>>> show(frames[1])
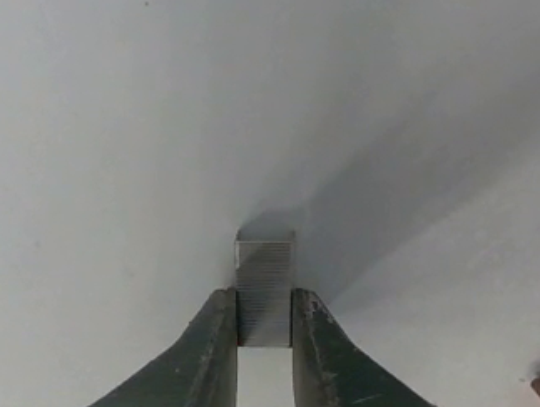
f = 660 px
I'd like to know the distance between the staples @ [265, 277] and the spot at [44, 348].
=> 59 mm
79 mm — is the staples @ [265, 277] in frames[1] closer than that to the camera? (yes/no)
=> no
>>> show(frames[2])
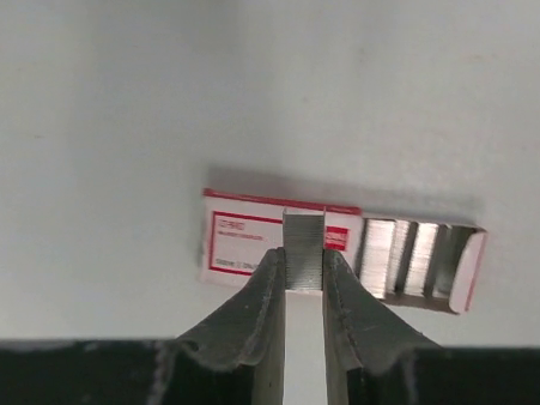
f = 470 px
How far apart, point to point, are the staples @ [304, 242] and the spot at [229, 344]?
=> 69 mm
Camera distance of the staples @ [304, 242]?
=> 144 mm
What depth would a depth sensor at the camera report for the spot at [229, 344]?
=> 77 mm
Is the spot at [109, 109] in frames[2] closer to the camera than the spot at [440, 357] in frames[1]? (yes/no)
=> no
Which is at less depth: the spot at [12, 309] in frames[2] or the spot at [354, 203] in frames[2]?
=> the spot at [354, 203] in frames[2]
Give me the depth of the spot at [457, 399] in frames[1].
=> 155 mm
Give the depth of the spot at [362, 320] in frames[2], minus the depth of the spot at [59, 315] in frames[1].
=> -69 mm
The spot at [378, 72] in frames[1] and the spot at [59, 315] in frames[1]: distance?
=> 93 mm
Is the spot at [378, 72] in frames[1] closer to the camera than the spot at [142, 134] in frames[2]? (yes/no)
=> yes
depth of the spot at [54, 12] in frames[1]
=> 136 mm
